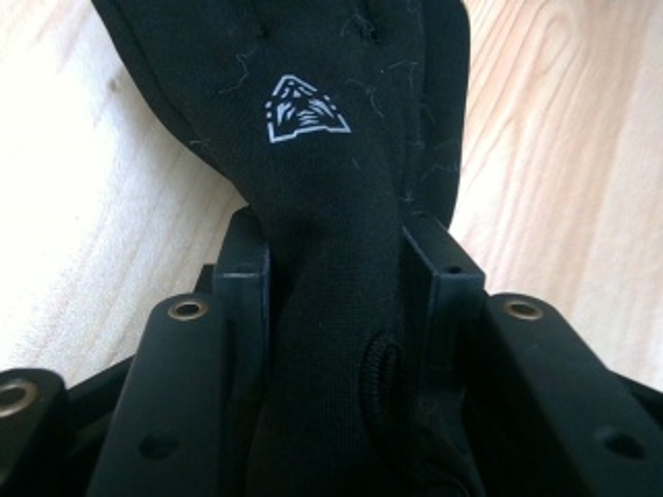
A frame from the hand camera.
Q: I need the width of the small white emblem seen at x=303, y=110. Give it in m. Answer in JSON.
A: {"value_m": 0.014}
